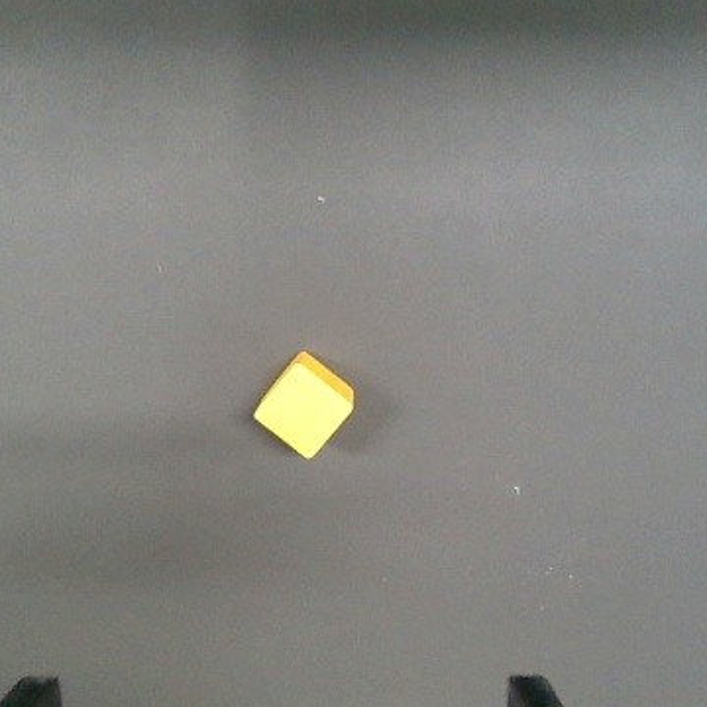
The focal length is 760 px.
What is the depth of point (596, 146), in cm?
51.4
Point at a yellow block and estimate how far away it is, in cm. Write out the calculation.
Position in the image: (307, 403)
Endpoints: (280, 437), (331, 374)
Size in pixels = sqrt((331 - 280)^2 + (437 - 374)^2) = 81 px
Real size ≈ 5.5 cm
Distance from the camera = focal length * real size / size in pixels = 760 * 5.5 / 81 = 51.6 cm
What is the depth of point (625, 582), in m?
0.594
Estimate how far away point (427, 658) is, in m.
0.620
